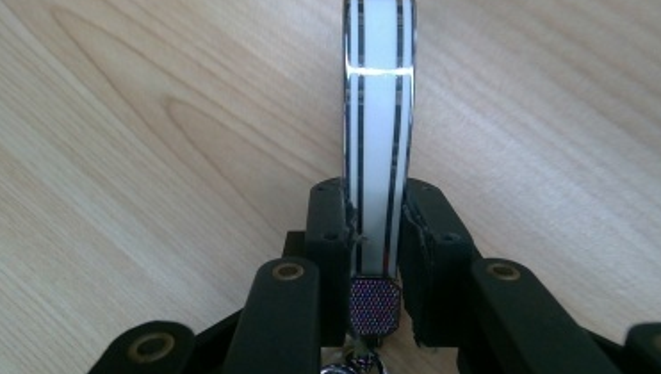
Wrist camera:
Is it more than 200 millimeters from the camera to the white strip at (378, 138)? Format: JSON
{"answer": false}
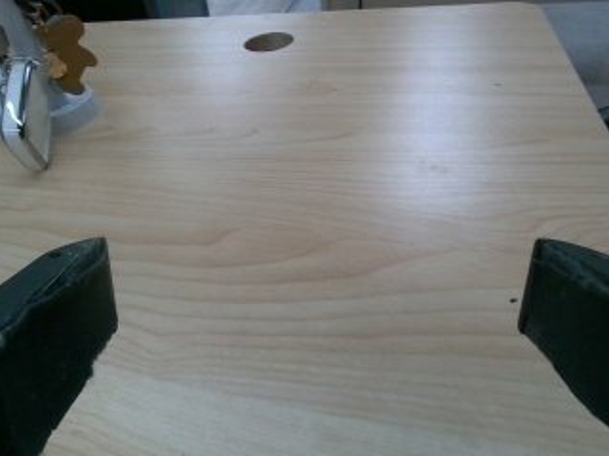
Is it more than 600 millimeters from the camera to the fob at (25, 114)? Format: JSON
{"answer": false}
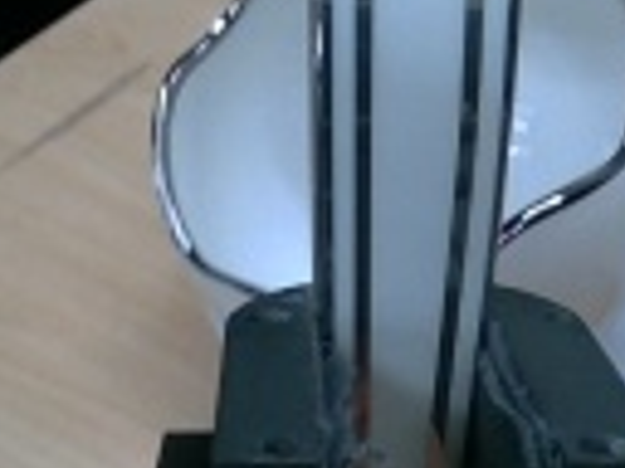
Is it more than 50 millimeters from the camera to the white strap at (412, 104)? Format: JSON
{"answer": true}
